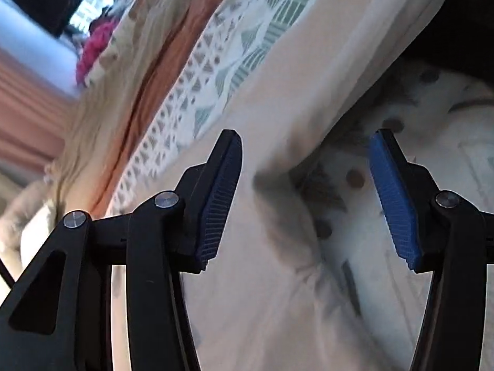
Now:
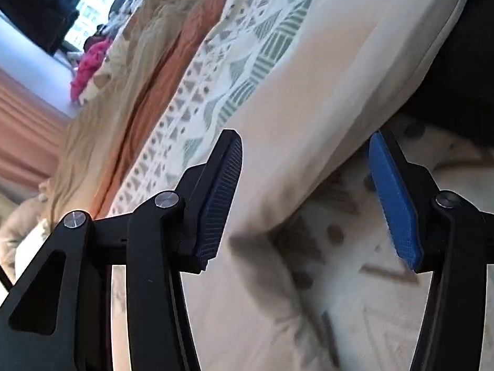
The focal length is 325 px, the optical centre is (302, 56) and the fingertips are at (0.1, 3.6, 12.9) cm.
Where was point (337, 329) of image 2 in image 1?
[358, 277]
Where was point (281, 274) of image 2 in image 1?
[302, 218]
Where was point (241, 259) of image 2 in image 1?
[263, 199]
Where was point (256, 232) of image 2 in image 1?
[281, 171]
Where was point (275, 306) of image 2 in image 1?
[296, 254]
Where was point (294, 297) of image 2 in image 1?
[315, 244]
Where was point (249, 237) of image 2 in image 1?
[272, 176]
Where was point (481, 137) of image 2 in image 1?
[493, 76]
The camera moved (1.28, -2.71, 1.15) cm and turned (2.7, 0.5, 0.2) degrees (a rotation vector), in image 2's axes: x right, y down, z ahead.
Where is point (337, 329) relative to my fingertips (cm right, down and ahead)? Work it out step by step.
Match in image 1: (358, 277)
Lens distortion: too large to triangulate
Depth by eye ≈ 15.4 cm
Right of the camera ≈ 2.3 cm
Down from the camera ≈ 17.7 cm
Offset = (right, down, depth) − fingertips = (2.3, 17.7, 15.4) − (0.1, 3.6, 12.9) = (2.2, 14.1, 2.5) cm
Would the fingertips close on that exact spot? no
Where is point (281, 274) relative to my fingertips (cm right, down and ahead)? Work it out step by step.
Match in image 1: (302, 218)
Lens distortion: too large to triangulate
Depth by eye ≈ 18.4 cm
Right of the camera ≈ -1.4 cm
Down from the camera ≈ 14.7 cm
Offset = (right, down, depth) − fingertips = (-1.4, 14.7, 18.4) − (0.1, 3.6, 12.9) = (-1.5, 11.1, 5.5) cm
Would the fingertips close on that exact spot? no
